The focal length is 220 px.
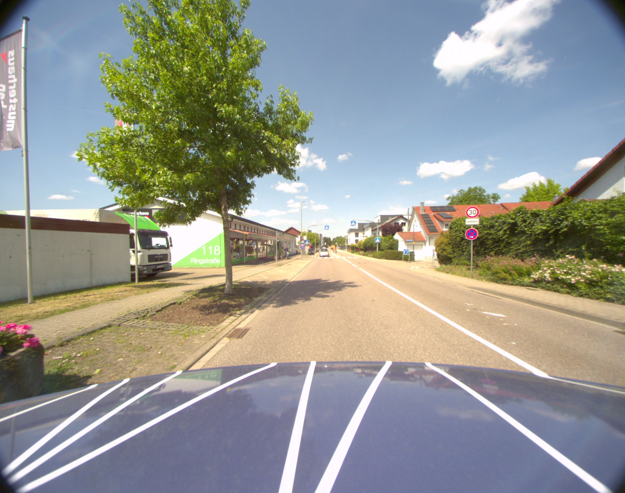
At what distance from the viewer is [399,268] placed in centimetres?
1800

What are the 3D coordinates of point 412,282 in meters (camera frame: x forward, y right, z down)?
(11.08, 4.99, 1.78)

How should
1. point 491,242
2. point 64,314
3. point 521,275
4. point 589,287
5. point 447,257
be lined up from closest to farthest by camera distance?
point 64,314
point 589,287
point 521,275
point 491,242
point 447,257

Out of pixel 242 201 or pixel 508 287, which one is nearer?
pixel 242 201

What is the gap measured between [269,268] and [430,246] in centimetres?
2381

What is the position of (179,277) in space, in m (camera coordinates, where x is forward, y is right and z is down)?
(12.74, -7.56, 1.78)

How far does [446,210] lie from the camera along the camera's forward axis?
34454mm

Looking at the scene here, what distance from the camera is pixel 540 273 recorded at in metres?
8.24

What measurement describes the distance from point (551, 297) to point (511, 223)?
4289 millimetres

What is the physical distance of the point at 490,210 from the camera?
33.2 meters

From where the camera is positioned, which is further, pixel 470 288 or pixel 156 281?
pixel 156 281

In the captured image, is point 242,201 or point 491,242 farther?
point 491,242

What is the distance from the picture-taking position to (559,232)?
8.12 metres

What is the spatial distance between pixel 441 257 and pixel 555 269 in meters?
9.56

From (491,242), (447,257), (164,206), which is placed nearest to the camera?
(164,206)

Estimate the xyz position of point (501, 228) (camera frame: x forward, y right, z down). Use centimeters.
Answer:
(1087, 922, -89)

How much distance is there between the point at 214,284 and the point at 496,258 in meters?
14.0

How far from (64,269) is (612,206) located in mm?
17106

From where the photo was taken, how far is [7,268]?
587 centimetres

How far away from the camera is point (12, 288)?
594cm

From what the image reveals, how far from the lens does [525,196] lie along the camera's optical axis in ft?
159

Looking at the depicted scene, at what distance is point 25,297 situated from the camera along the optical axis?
5475 mm

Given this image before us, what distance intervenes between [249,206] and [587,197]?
17.8m
